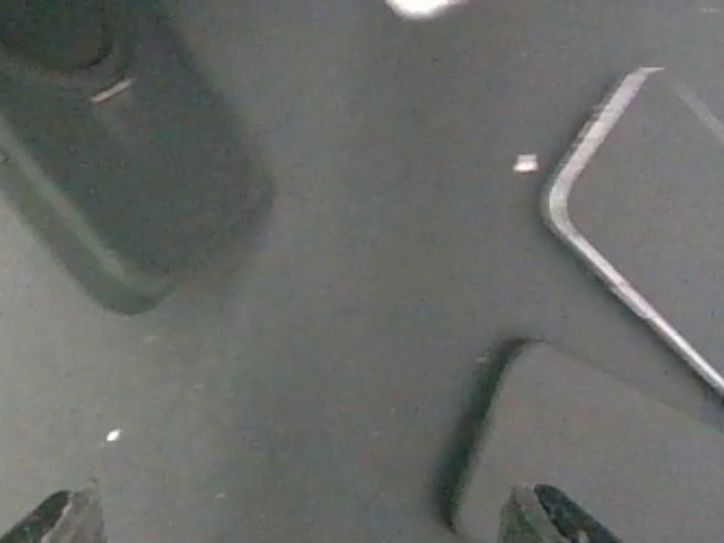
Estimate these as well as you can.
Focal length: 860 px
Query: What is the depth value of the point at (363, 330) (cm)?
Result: 27.1 cm
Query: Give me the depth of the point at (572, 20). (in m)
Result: 0.299 m
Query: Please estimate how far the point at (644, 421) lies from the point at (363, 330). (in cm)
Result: 11.3 cm
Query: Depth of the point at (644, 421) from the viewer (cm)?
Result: 31.4 cm
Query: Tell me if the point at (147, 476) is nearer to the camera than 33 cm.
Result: yes
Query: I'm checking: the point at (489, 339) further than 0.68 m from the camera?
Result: no
